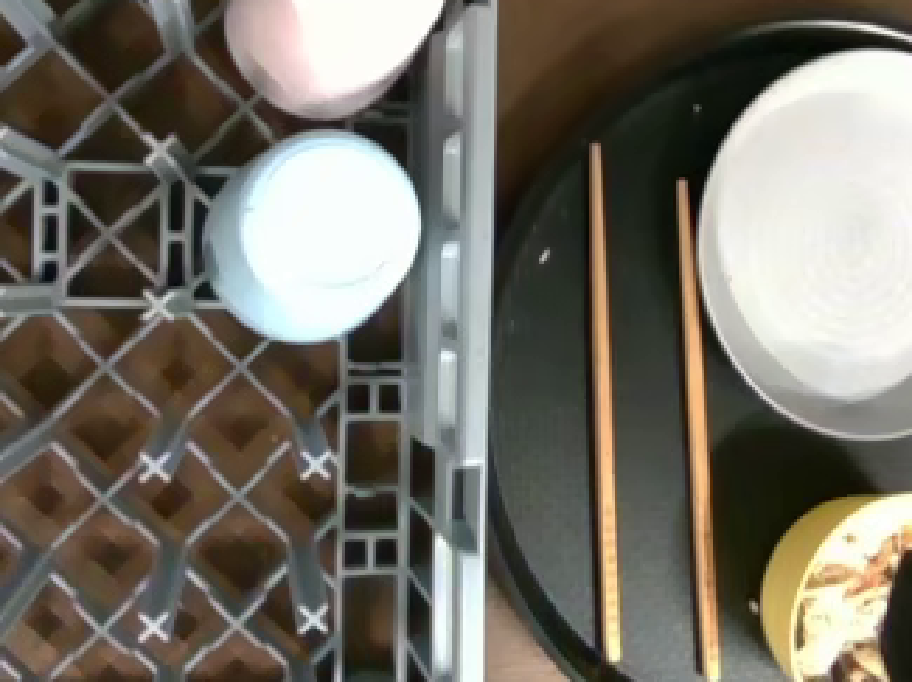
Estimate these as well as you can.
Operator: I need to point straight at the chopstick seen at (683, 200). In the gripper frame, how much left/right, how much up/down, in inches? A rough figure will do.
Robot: Move 4 in to the right and 3 in down.
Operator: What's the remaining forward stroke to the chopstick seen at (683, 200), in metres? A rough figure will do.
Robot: 0.33 m.
